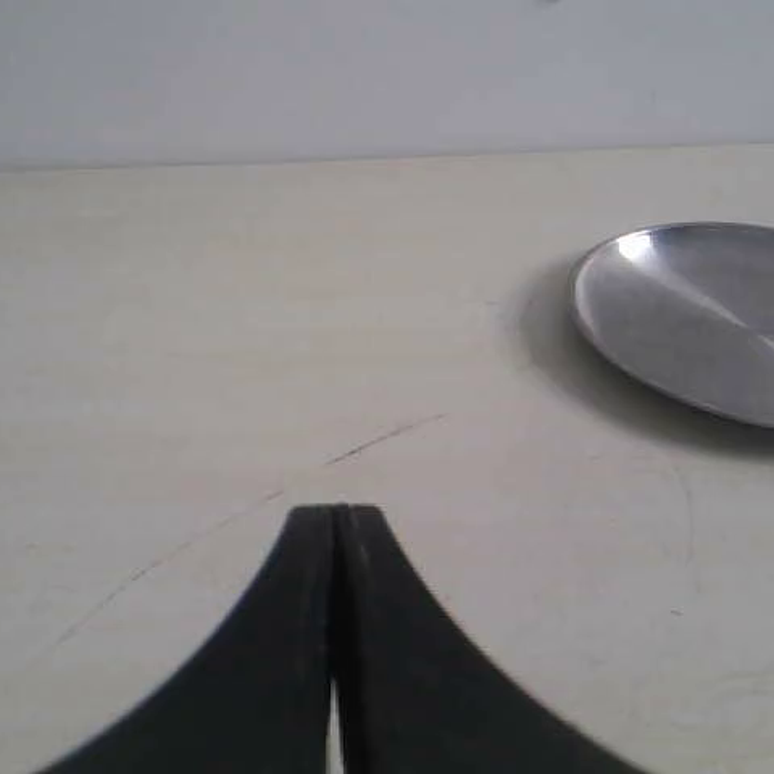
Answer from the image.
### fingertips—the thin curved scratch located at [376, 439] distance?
26.8 cm.

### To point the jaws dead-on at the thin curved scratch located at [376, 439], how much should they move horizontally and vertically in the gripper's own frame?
Right by 2.0 cm, then down by 10.4 cm.

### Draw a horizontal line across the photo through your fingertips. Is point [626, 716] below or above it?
Below.

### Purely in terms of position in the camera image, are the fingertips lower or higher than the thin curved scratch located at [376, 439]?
Lower.

